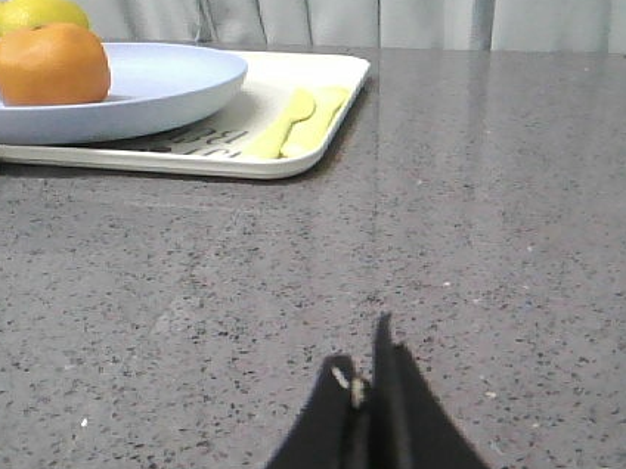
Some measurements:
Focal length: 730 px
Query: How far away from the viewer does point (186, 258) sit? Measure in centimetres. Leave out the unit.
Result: 34.0
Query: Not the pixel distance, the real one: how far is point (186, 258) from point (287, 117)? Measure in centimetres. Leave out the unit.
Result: 20.0
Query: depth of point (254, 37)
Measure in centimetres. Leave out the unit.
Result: 77.0
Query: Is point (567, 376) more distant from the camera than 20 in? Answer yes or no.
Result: No.
